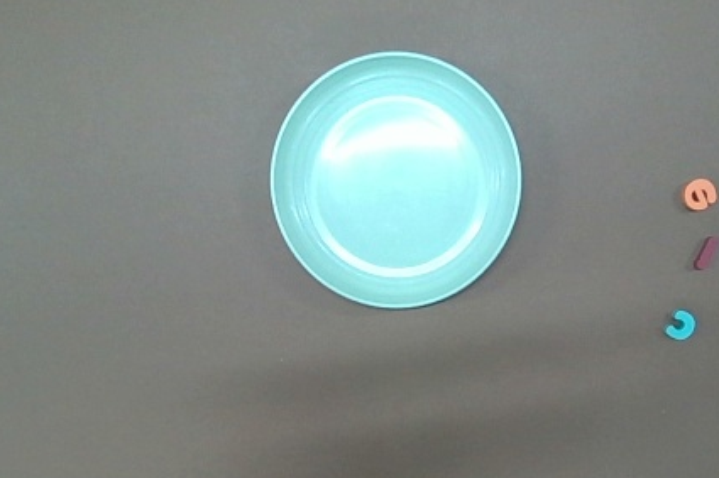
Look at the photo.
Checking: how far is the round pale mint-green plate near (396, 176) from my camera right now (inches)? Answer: 20.9
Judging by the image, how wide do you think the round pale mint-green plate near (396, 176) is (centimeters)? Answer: 19.6
